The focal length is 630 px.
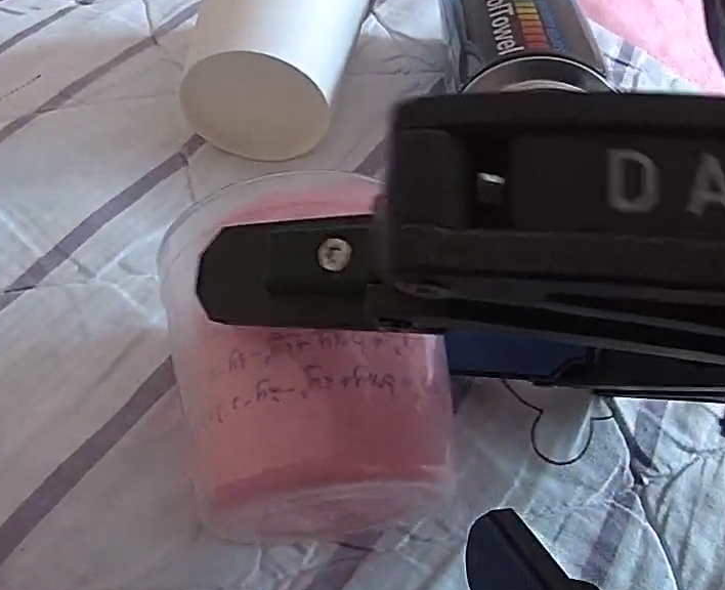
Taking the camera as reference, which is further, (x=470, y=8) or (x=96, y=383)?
(x=470, y=8)

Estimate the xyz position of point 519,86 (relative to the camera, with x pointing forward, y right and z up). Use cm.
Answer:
(19.0, 5.3, 6.6)

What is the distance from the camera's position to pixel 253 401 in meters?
0.119

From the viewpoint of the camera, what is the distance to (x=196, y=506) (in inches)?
5.79

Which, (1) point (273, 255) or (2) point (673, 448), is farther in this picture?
(2) point (673, 448)

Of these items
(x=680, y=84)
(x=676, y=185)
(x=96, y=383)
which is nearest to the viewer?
(x=676, y=185)

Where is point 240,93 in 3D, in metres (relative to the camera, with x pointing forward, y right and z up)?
(0.202, -0.039, 0.068)

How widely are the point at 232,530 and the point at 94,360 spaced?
2.70 inches

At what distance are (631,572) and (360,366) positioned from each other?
10.3 centimetres

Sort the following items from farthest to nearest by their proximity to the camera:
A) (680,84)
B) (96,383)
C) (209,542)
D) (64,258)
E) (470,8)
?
(680,84) → (470,8) → (64,258) → (96,383) → (209,542)

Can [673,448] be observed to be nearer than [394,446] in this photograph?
No

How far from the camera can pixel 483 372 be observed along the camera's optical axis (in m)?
0.166

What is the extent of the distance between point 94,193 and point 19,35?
13.8 cm

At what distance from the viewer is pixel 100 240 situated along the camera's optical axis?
0.637ft

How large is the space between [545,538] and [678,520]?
46mm

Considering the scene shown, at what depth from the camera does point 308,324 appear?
107 millimetres

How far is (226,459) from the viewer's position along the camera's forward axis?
11.8 cm

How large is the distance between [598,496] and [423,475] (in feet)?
0.244

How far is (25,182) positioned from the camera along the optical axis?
0.206m

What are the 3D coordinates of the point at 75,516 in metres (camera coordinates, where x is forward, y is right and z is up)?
(0.139, -0.070, -0.056)

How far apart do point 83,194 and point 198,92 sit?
2.15 inches

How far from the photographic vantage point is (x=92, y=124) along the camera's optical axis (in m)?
0.229

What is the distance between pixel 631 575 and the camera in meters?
0.151
